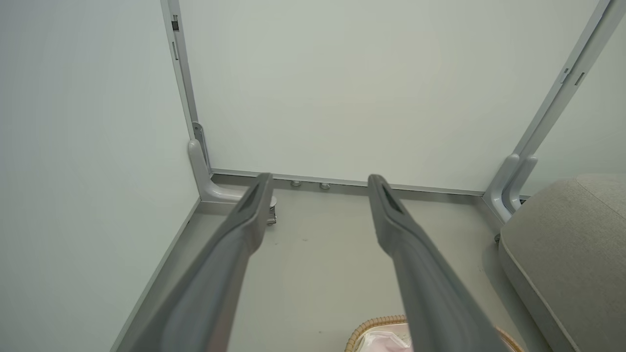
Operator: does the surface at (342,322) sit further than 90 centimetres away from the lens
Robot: No.
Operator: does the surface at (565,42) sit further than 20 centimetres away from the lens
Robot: Yes.
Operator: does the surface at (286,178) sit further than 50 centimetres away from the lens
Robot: Yes.
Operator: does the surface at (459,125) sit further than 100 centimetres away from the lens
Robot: No.
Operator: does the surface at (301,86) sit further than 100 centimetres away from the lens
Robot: No.
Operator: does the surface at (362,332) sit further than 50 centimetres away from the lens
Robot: No.
